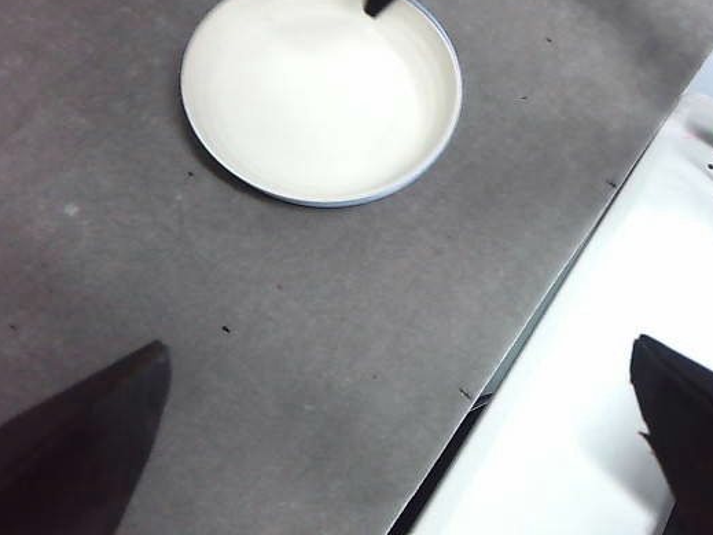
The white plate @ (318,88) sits 50.5 cm from the camera.
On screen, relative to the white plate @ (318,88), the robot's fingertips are lower.
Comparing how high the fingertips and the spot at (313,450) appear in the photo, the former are higher.
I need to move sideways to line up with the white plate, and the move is 7.0 cm to the left.
